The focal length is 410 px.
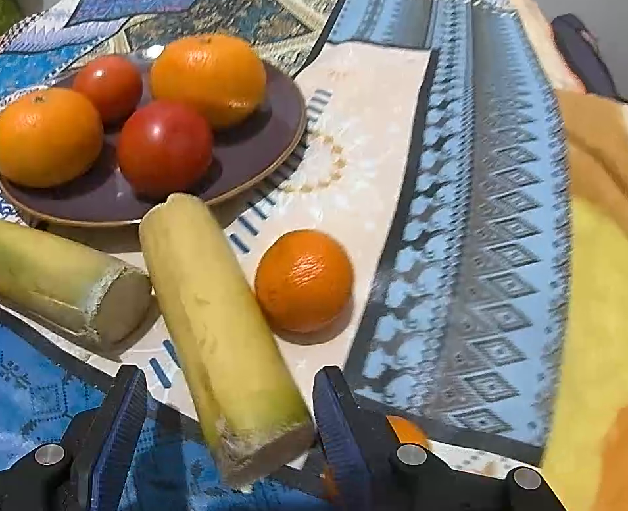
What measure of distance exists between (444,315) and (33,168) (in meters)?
0.20

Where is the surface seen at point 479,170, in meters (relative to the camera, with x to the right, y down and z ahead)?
(0.084, -0.042, 0.190)

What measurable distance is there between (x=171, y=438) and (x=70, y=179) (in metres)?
0.14

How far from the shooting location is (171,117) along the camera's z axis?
0.567ft

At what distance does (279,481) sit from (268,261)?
77mm

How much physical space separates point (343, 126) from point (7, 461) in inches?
9.18

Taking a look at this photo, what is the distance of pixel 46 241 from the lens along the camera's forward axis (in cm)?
13.7

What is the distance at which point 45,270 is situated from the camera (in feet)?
0.42

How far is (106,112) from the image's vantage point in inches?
8.43

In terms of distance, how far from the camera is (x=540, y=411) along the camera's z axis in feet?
0.43

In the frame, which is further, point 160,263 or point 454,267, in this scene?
point 454,267

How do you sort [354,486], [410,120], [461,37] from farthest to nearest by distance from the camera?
[461,37] > [410,120] > [354,486]

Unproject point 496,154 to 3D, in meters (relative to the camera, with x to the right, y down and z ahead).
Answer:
(0.096, -0.052, 0.191)

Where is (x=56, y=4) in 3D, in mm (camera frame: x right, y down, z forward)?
(-330, -361, 402)

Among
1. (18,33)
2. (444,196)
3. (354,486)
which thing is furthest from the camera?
(18,33)

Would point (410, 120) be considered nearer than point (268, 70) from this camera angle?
Yes

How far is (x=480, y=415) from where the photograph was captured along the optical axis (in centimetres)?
13.3

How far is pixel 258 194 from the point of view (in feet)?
0.65

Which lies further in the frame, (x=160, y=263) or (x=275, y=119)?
(x=275, y=119)

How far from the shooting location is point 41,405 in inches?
4.83

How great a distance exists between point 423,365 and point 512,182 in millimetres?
101

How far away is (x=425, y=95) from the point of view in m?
0.23

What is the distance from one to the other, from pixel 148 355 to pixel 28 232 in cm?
7.4
